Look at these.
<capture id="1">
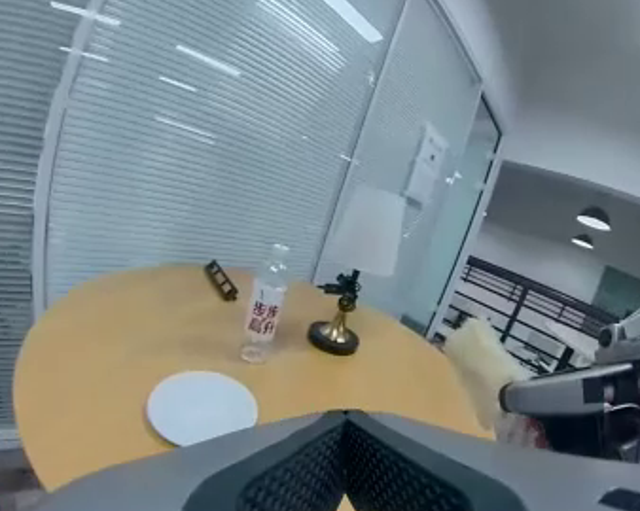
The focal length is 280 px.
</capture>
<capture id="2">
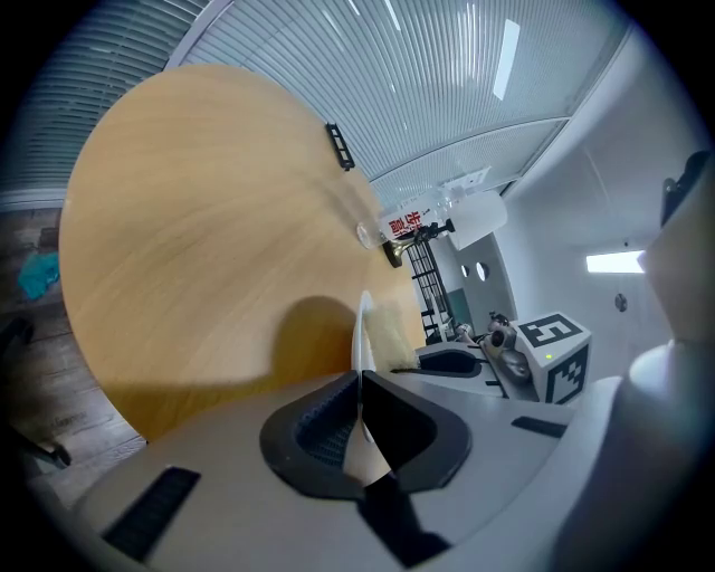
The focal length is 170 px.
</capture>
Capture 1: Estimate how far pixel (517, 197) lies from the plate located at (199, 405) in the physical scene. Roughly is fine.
About 4.77 meters, straight-line.
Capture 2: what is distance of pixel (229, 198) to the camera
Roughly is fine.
Pixel (229, 198) sits about 0.11 meters away.
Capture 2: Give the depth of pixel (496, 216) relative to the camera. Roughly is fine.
Roughly 0.38 meters.
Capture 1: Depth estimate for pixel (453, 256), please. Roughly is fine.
It's roughly 2.72 meters from the lens.
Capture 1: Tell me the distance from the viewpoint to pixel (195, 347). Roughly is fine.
0.51 meters, roughly.
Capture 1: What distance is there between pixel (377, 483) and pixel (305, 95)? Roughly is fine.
I'd say 1.19 meters.
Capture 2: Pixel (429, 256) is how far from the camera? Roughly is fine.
Approximately 2.77 meters.
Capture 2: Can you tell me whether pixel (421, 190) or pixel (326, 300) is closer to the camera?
Looks like pixel (326, 300).
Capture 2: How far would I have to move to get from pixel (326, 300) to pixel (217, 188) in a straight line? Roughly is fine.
roughly 0.15 meters
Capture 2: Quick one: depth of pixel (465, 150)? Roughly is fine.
That's 0.84 meters.
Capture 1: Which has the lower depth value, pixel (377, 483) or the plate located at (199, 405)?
The nearer one is pixel (377, 483).
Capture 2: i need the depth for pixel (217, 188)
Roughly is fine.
0.10 meters or so.
